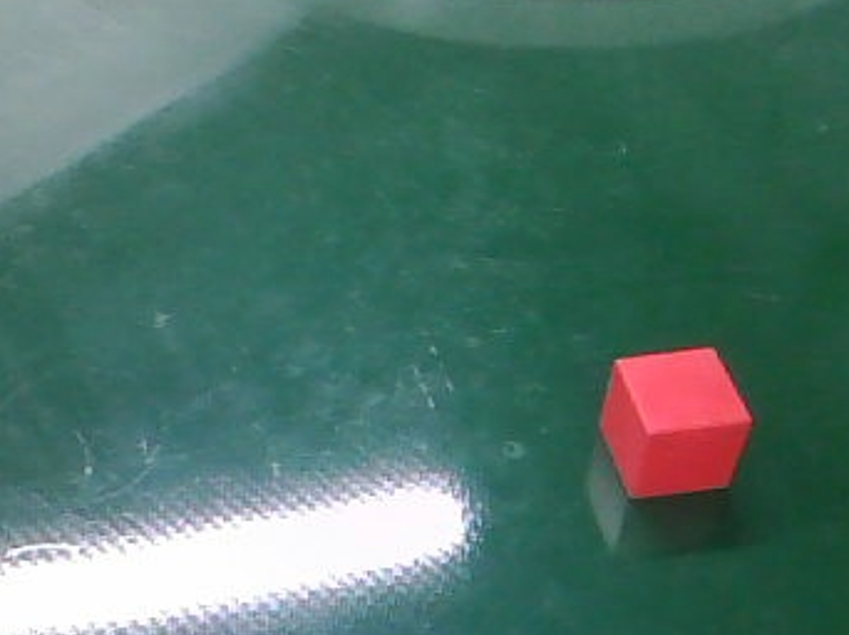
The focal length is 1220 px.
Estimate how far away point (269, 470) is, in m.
0.43
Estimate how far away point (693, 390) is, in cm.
40.6
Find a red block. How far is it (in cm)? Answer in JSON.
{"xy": [678, 422], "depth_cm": 39.6}
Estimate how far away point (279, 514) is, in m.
0.42
